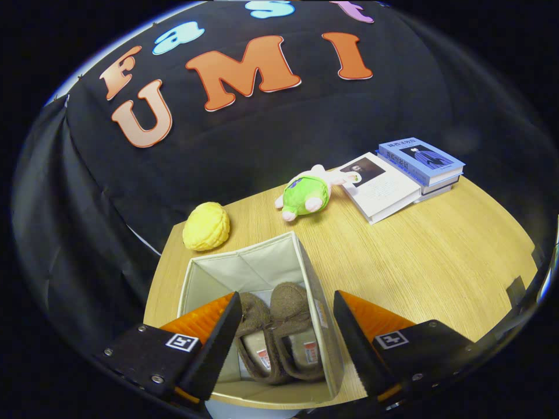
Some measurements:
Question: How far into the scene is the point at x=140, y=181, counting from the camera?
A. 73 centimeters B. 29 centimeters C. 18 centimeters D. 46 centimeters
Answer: A

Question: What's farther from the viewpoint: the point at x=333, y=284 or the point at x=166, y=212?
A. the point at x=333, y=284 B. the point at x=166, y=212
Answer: B

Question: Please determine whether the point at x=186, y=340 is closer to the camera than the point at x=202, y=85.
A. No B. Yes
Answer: B

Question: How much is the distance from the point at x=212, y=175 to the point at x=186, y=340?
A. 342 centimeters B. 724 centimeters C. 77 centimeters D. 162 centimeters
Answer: C

